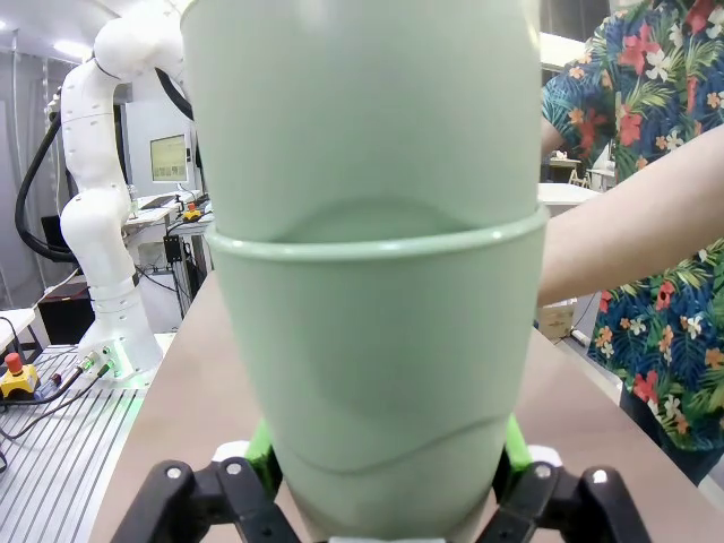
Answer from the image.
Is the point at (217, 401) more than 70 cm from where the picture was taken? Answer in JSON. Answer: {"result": false}
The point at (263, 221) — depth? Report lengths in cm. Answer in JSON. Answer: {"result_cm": 6.0}
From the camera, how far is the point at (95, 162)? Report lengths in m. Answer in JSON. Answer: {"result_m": 0.618}
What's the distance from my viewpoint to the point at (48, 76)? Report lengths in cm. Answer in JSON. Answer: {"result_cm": 302.5}
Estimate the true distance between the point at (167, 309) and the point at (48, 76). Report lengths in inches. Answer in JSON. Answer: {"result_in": 132.5}
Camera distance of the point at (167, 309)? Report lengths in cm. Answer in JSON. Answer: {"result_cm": 233.5}
